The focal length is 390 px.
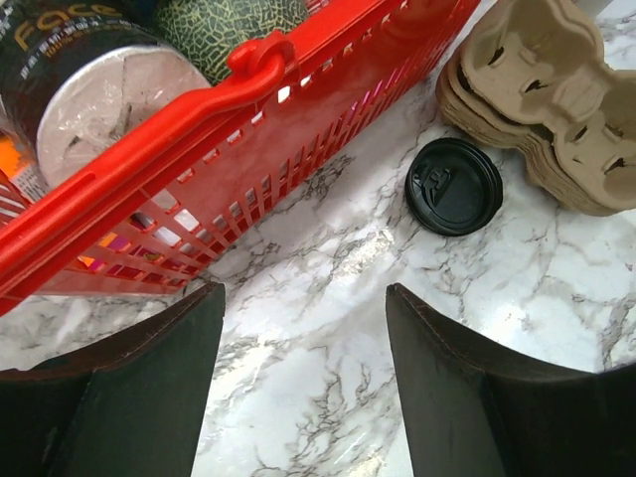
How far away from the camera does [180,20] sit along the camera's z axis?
25.6cm

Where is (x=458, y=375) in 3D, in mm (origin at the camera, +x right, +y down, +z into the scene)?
(26, 25, 74)

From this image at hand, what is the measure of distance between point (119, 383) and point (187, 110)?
0.094m

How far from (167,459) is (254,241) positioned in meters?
0.287

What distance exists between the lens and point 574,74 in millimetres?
332

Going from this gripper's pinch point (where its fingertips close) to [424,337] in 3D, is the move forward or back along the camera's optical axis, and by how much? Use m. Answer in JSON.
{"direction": "back", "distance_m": 0.053}

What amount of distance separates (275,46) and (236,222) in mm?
181

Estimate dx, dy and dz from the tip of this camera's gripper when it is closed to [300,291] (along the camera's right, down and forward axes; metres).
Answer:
(-0.012, 0.027, 0.217)

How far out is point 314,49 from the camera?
15.5 centimetres

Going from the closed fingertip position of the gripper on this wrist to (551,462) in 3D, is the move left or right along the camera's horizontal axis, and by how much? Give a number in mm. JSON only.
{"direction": "right", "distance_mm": 37}

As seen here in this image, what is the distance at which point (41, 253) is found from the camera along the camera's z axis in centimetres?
12.6

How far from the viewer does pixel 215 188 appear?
0.219 m

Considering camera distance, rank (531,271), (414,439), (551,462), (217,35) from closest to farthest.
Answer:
(551,462)
(414,439)
(217,35)
(531,271)

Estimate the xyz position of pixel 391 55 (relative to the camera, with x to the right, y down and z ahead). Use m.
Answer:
(0.049, -0.131, 0.270)

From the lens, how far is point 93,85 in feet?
0.582

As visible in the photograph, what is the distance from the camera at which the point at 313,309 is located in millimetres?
362

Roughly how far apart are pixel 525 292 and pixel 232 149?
12.65 inches

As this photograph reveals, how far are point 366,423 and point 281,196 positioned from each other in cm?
21.6

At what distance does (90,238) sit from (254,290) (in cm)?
22.9

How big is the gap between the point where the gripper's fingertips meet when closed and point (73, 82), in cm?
14.1

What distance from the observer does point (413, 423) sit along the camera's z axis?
10.9 centimetres

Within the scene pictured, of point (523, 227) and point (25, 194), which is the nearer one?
point (25, 194)

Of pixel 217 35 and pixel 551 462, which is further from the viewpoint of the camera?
pixel 217 35

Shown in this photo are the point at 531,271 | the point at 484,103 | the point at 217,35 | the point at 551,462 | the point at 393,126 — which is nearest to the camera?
the point at 551,462

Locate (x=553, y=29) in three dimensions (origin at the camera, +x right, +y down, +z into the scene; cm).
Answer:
(20.5, -18.9, 34.0)

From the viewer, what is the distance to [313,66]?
0.164 m

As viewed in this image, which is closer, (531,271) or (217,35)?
(217,35)
